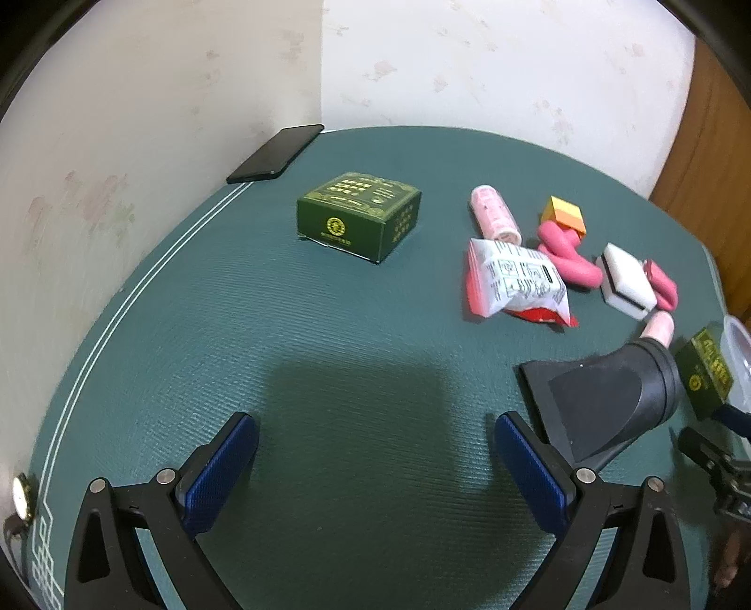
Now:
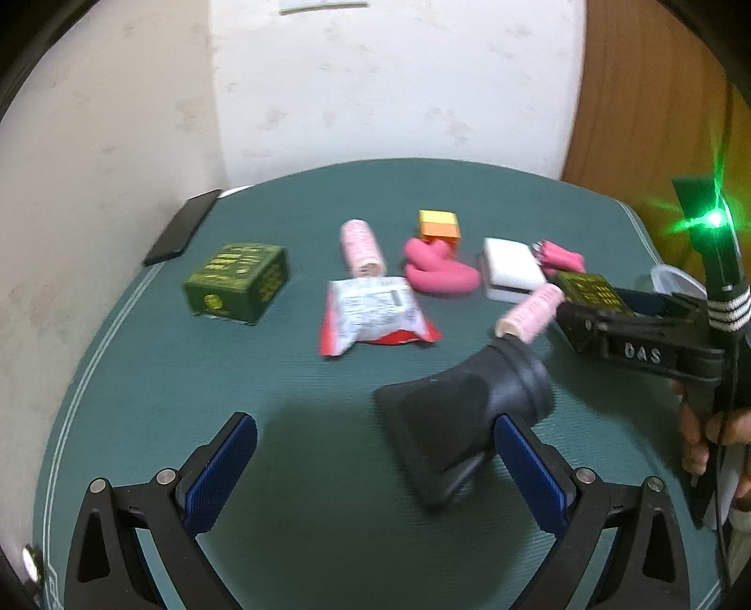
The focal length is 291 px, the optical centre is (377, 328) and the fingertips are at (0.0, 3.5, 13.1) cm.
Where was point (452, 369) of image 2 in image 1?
[603, 358]
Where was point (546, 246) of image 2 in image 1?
[651, 265]
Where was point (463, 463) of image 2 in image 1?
[606, 451]
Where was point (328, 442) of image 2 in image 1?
[468, 409]
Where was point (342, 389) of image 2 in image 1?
[484, 354]
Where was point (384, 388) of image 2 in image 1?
[532, 363]
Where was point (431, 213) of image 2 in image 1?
[562, 202]
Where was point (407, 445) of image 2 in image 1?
[557, 425]
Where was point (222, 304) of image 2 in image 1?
[344, 231]
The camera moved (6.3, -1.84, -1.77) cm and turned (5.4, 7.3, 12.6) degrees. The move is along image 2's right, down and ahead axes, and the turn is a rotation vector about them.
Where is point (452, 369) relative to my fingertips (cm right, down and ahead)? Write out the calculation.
In image 1: (603, 358)
Lens distortion: too large to triangulate
Depth by eye ≈ 13.7 cm
Right of the camera ≈ 3.7 cm
Down from the camera ≈ 2.0 cm
Offset = (right, down, depth) − fingertips = (3.7, 2.0, 13.7) − (0.0, 3.5, 13.1) = (3.7, -1.5, 0.6) cm
Between the fingers? maybe
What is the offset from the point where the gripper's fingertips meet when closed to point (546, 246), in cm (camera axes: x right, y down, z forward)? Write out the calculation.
In image 1: (651, 265)
Lens distortion: too large to triangulate
Depth by eye ≈ 23.9 cm
Right of the camera ≈ 16.4 cm
Down from the camera ≈ -8.0 cm
Offset = (right, down, depth) − fingertips = (16.4, -8.0, 23.9) − (0.0, 3.5, 13.1) = (16.4, -11.5, 10.8) cm
Between the fingers? no
